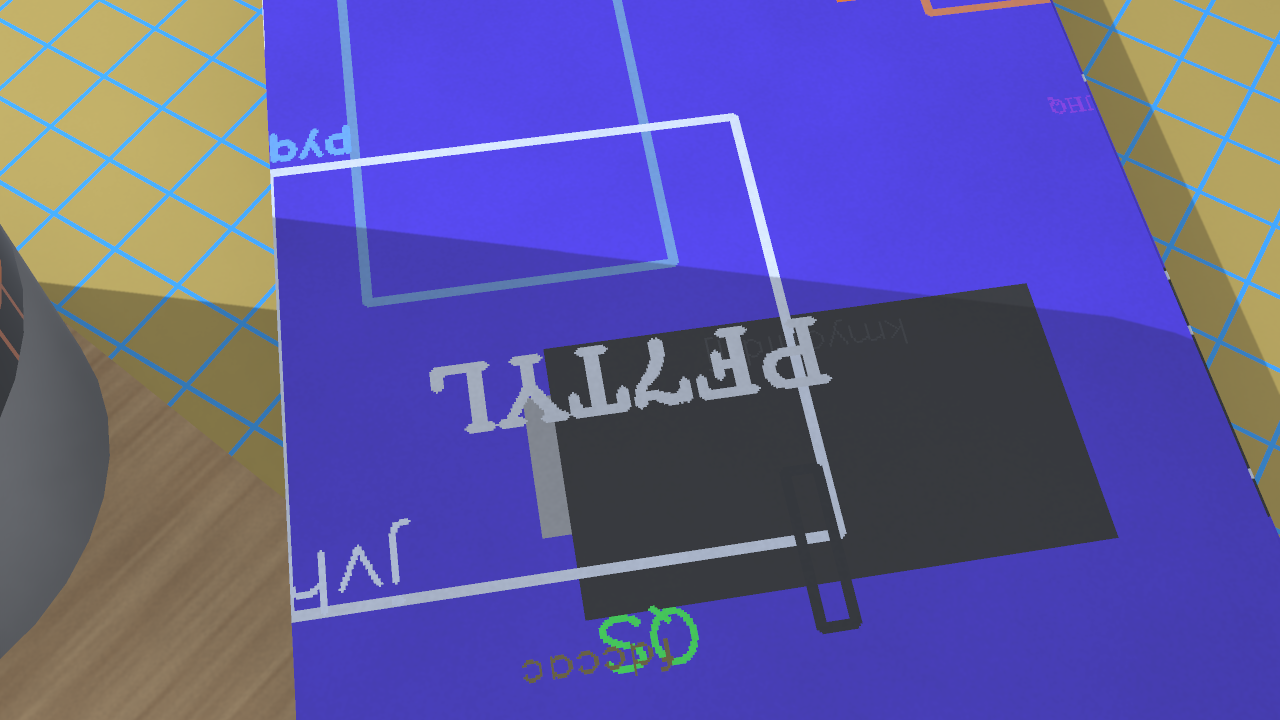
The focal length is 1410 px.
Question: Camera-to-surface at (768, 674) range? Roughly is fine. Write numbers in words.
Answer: one hundred eighty-nine millimetres

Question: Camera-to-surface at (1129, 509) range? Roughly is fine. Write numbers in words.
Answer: two hundred two millimetres

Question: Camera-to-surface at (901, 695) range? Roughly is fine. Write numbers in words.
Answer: one hundred eighty-eight millimetres

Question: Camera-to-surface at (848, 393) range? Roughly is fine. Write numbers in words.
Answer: two hundred eleven millimetres

